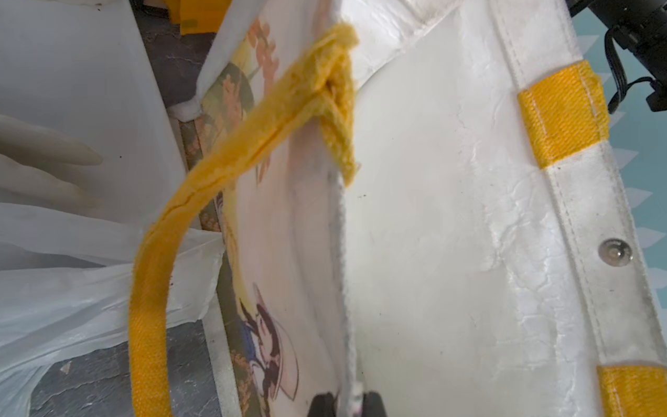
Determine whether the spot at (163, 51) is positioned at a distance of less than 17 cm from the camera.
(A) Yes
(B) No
B
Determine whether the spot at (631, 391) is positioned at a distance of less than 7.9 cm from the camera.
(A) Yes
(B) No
B
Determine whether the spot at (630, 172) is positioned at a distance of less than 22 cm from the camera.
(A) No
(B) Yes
A
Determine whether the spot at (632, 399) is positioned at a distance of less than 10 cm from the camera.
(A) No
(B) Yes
A
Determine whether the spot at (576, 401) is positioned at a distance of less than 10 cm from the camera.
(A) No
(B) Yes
A
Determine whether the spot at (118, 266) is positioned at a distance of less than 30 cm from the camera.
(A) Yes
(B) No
A
